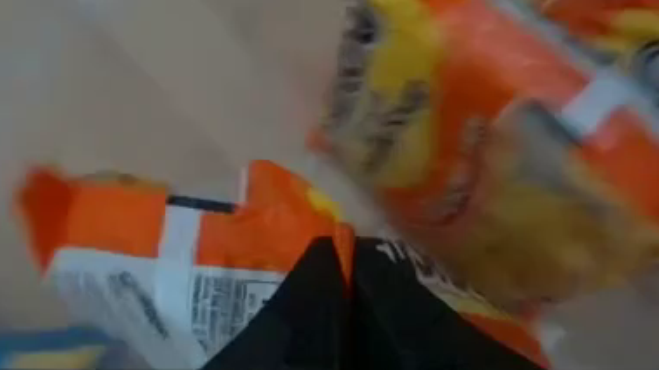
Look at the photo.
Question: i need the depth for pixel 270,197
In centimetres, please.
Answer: 12.6cm

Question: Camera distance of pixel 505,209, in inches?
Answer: 6.5in

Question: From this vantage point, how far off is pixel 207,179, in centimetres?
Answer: 26.5cm

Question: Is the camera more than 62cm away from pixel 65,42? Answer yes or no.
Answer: no

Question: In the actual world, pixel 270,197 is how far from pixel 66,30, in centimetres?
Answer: 22.1cm

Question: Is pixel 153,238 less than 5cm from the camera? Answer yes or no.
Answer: no

